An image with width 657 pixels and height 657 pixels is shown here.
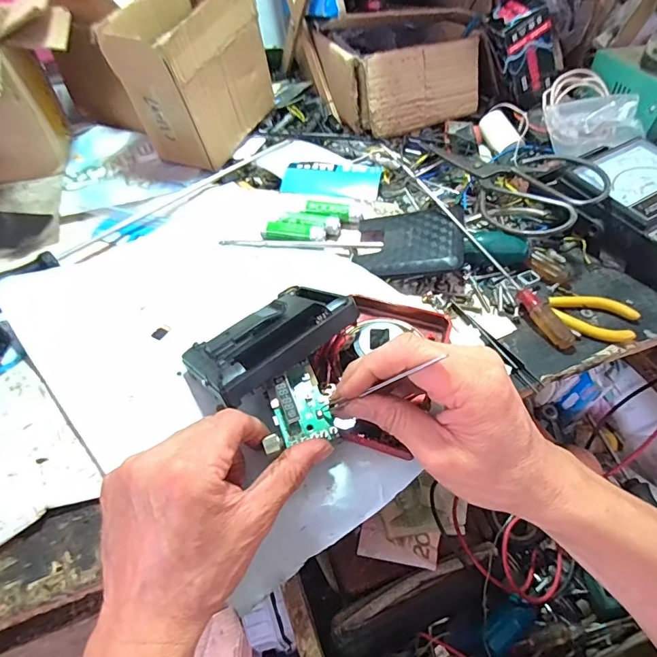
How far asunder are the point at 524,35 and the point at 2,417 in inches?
23.69

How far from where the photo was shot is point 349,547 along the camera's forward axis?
385 mm

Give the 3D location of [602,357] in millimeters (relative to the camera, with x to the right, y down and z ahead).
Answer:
(211, 22, 337)

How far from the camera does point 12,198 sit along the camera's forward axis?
49.7cm

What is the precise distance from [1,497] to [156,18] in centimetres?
47.8

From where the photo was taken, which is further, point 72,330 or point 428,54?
point 428,54

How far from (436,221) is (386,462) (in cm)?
22.4

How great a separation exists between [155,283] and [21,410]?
0.148 m

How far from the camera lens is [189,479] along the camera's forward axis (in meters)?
0.218

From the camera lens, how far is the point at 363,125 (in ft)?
1.722

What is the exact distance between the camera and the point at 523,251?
380mm

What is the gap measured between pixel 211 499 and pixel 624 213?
39.2 cm

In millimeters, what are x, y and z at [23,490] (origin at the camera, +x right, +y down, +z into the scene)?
(-203, 107, 290)

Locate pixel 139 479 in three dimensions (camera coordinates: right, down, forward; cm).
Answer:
(-9.7, 7.8, 22.5)

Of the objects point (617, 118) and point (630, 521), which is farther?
point (617, 118)

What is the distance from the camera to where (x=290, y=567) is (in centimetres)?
29.0

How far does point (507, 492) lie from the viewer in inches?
9.40

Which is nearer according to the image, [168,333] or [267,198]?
[168,333]

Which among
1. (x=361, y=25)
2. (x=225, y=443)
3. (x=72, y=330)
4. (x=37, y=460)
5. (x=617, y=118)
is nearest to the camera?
(x=225, y=443)

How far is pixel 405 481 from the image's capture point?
0.292 m

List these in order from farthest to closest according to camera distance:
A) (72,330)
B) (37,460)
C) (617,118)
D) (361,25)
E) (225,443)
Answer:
(361,25), (617,118), (72,330), (37,460), (225,443)

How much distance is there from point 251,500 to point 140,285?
251mm

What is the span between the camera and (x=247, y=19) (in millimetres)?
471
